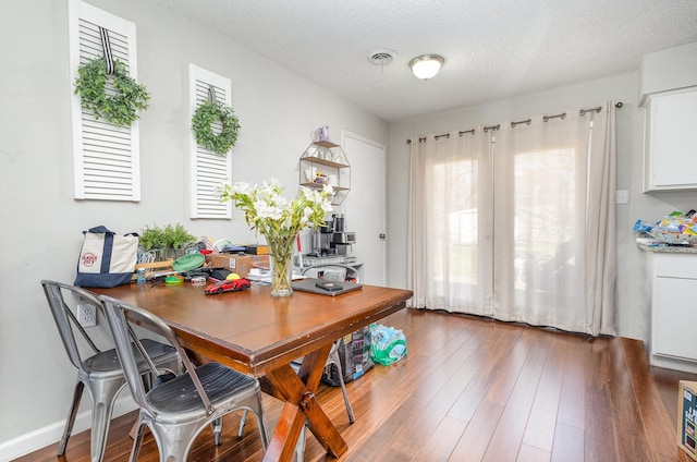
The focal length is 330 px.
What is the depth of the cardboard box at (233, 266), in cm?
192.7
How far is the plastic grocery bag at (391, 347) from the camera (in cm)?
264.8
